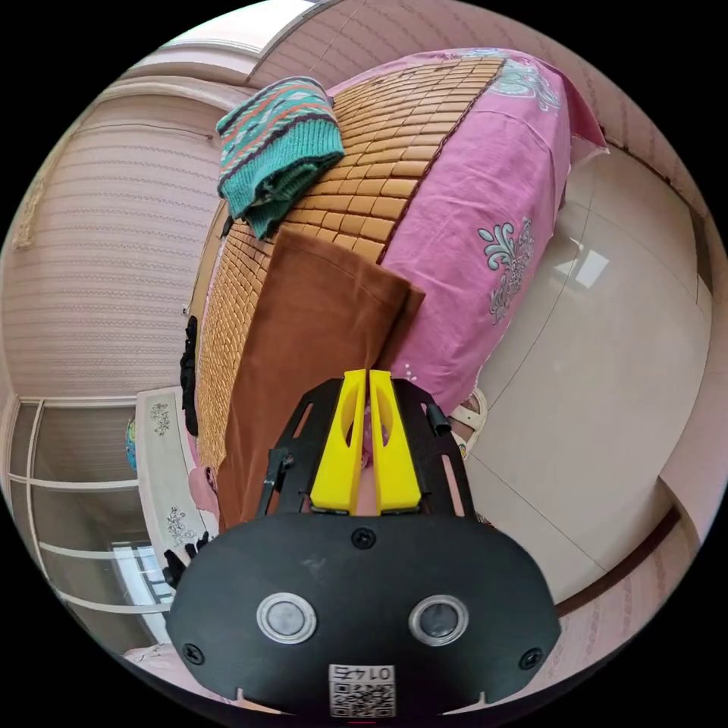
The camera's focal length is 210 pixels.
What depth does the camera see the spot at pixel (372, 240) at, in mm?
approximately 174mm
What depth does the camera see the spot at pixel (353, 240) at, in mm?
approximately 190mm
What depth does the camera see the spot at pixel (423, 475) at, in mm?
approximately 65mm
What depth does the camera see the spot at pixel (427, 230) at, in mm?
approximately 142mm
